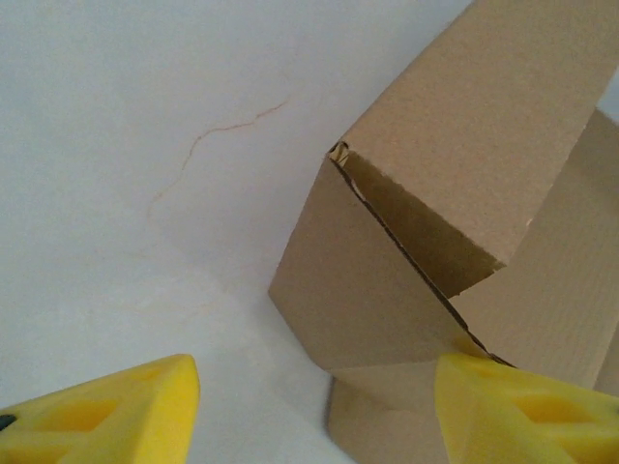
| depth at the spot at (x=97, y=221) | 22.2 centimeters |
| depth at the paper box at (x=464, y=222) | 8.6 centimeters |
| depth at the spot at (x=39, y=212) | 21.7 centimeters |
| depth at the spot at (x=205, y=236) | 23.4 centimeters |
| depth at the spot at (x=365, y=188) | 9.4 centimeters |
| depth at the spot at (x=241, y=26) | 29.1 centimeters |
